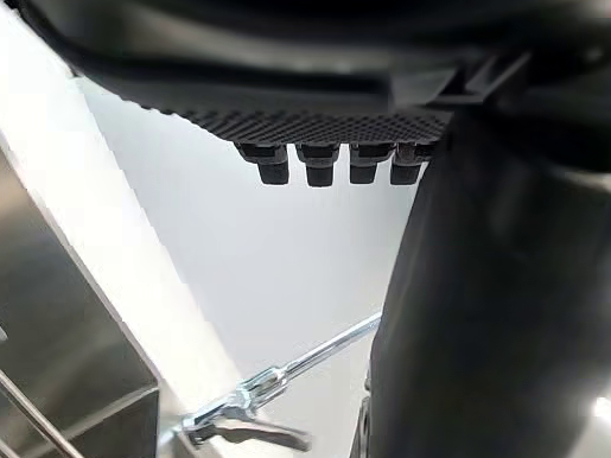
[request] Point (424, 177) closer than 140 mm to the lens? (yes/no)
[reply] Yes.
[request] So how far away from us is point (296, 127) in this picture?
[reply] Depth: 68 mm.
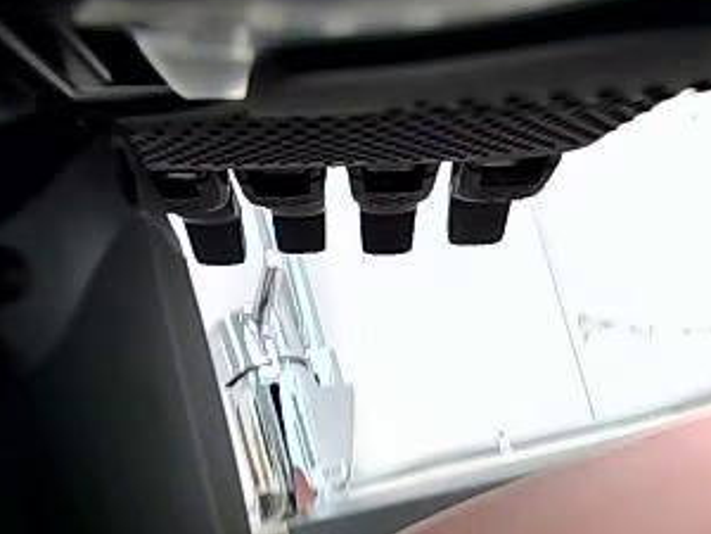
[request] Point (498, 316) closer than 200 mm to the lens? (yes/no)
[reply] No.
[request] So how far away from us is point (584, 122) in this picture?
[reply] Depth: 75 mm.
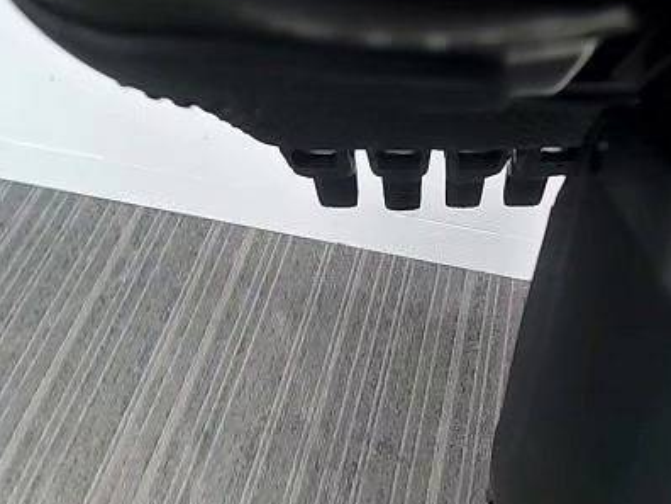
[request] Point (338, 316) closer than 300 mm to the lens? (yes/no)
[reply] No.
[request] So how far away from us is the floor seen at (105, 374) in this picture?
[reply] Depth: 673 mm.
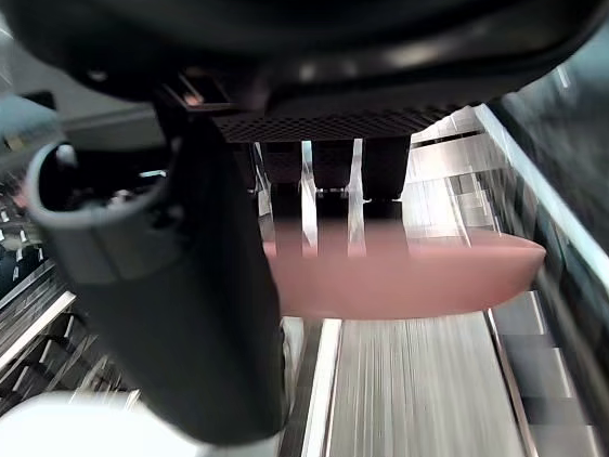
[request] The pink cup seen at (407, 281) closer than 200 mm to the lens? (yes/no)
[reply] Yes.
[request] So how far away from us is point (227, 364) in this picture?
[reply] Depth: 65 mm.
